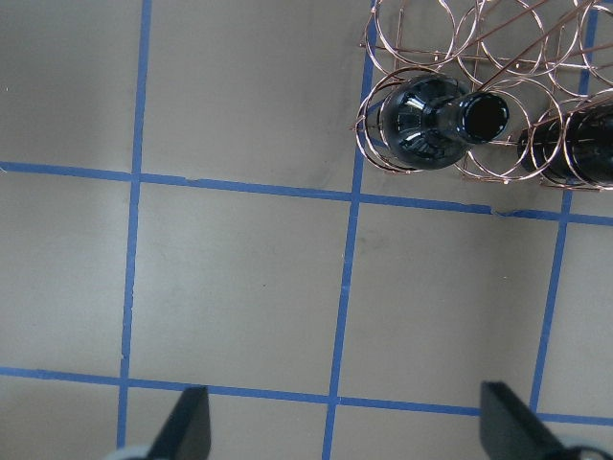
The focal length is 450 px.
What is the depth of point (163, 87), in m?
0.481
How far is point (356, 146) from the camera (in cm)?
49.1
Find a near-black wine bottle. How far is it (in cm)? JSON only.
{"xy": [428, 122], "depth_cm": 29.4}
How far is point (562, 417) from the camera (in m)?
0.531
